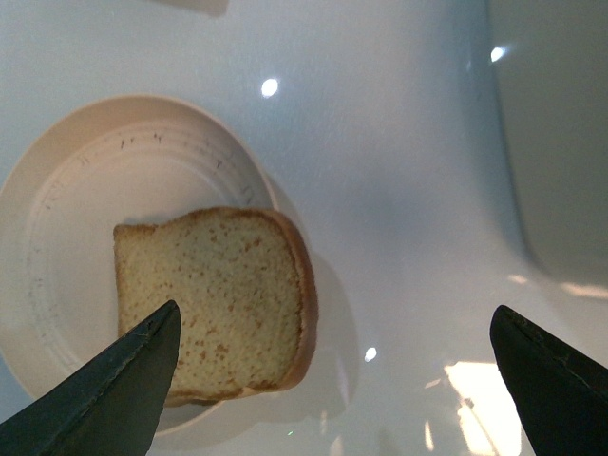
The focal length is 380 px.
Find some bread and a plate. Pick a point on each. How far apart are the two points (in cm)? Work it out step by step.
Bread: at (235, 270), depth ≈ 21.0 cm
Plate: at (131, 159), depth ≈ 27.9 cm
Difference in the image plane ≈ 11.7 cm
Depth difference = 27.9 - 21.0 = 6.9 cm
Straight-line distance = √(difference in the image plane² + depth difference²) = √(11.7² + 6.9²) = 13.6 cm
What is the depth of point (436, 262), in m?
0.241
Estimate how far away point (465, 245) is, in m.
0.238
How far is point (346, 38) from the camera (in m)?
0.267
